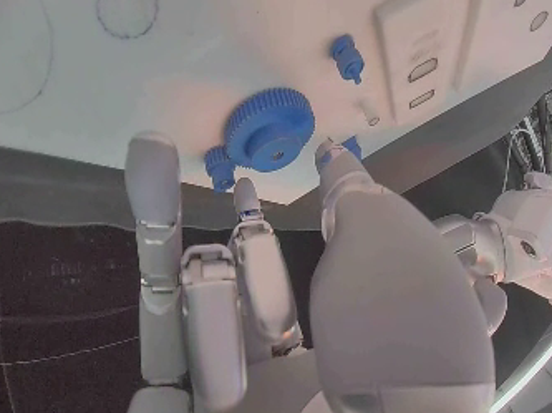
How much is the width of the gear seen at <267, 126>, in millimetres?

58mm.

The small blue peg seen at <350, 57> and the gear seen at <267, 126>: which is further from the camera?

The gear.

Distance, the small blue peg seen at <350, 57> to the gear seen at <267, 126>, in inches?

2.3in.

